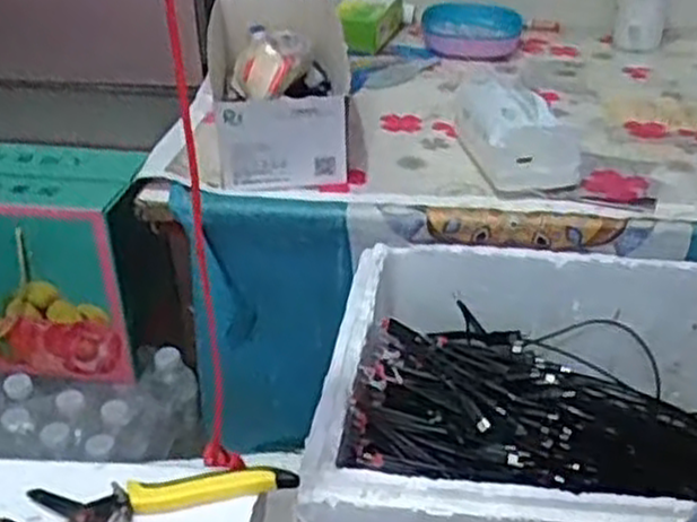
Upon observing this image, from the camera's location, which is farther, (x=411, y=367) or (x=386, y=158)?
(x=386, y=158)

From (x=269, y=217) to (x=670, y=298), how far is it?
385 mm

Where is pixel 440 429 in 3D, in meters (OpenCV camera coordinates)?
(0.066, 0.121, 0.628)

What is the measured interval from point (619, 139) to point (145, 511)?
655 millimetres

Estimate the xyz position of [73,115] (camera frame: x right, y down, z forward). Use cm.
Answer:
(-32.4, -17.1, 109.7)

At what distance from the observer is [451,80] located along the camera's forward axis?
3.543 feet

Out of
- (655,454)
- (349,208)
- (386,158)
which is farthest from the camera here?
(386,158)

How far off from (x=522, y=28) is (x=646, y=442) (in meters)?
0.74

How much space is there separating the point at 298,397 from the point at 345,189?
0.26 meters

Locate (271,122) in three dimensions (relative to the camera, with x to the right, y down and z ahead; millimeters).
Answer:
(-68, -124, 818)

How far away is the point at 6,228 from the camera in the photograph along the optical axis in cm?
99.6

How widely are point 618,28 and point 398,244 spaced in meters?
0.57

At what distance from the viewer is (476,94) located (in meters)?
0.88

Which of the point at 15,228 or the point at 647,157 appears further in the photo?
the point at 15,228

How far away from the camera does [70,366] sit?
1.09 meters

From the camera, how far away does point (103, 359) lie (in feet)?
3.51

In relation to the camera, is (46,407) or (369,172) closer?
(369,172)

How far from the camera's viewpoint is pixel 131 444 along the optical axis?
1054mm

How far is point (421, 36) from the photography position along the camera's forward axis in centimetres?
119.0

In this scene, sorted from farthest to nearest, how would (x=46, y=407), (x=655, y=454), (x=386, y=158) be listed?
(x=46, y=407)
(x=386, y=158)
(x=655, y=454)

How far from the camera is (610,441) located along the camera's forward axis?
641 millimetres

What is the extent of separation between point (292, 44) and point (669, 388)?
52.1cm

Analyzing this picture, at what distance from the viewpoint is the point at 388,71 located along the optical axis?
1127mm
